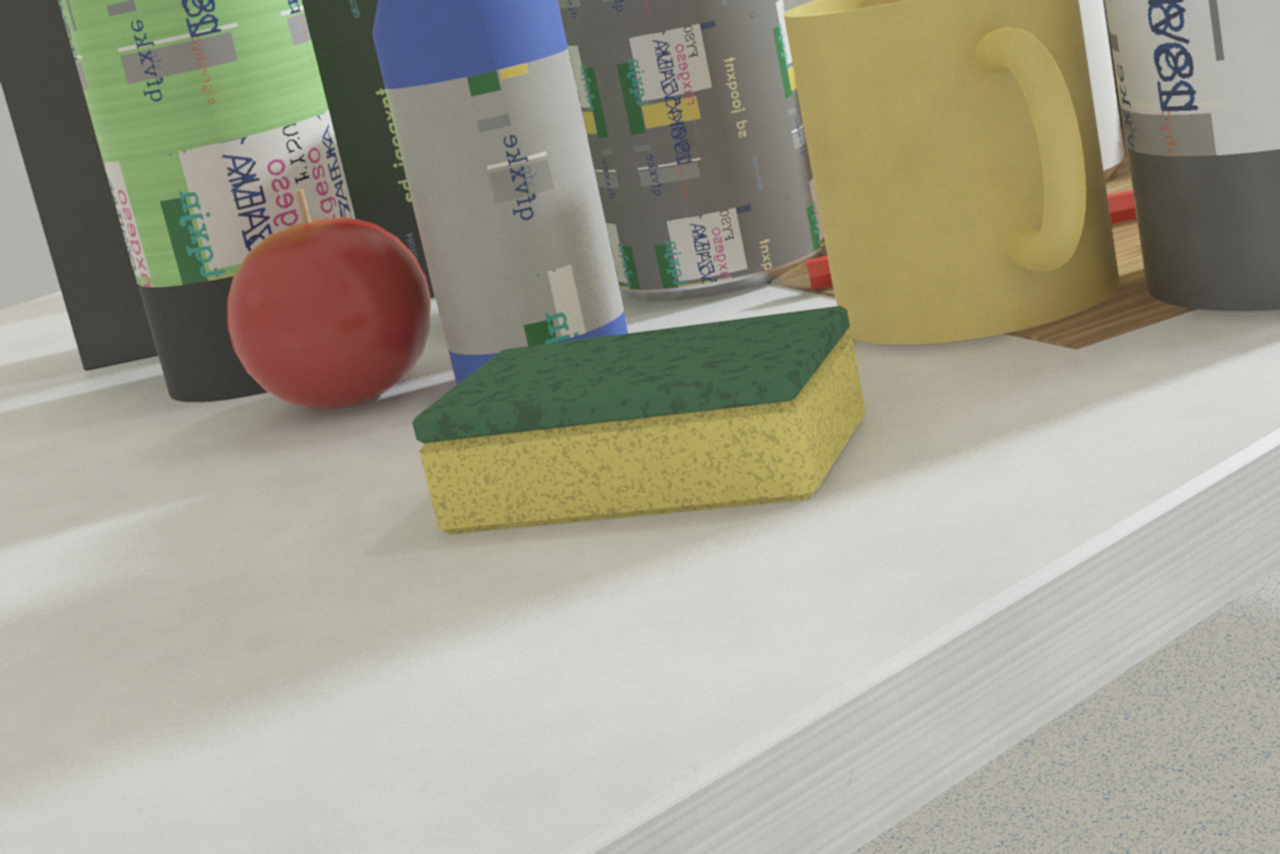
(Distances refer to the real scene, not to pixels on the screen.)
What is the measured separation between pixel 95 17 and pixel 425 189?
0.466 ft

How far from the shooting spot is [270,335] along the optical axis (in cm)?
57.9

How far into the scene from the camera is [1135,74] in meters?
0.503

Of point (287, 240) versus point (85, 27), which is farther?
point (85, 27)

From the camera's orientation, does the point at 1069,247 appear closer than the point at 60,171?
Yes

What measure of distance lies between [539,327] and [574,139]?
0.054 m

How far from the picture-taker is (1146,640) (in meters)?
0.382

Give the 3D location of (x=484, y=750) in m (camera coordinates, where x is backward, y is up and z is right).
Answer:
(-0.336, -0.055, -0.026)

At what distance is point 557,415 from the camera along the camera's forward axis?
0.438 m

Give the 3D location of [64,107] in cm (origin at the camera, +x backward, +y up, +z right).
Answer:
(-72.9, 11.7, -21.1)

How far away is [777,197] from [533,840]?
0.373 m

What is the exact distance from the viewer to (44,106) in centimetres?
72.9

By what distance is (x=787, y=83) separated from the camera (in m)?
0.644

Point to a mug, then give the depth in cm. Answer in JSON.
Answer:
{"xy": [954, 164], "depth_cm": 51.3}

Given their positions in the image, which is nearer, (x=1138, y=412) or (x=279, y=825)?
(x=279, y=825)

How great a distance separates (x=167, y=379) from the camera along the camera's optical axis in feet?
2.195

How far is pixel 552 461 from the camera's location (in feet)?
1.450

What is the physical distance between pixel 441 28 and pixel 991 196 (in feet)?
0.508
